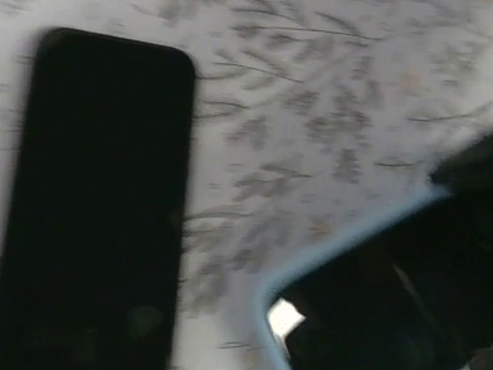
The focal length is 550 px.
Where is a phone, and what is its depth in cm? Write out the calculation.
Location: (79, 346)
Edges: (11, 209), (182, 237)
Apparent size = √((182 − 11)² + (237 − 209)²) = 173 px
Real size ≈ 6.8 cm
Depth = focal length × real size / apparent size = 550 × 6.8 / 173 = 21.6 cm
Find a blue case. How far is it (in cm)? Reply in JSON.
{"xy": [323, 252], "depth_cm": 21.9}
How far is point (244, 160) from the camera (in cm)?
24.5
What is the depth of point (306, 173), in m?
0.251
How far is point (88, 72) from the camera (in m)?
0.227
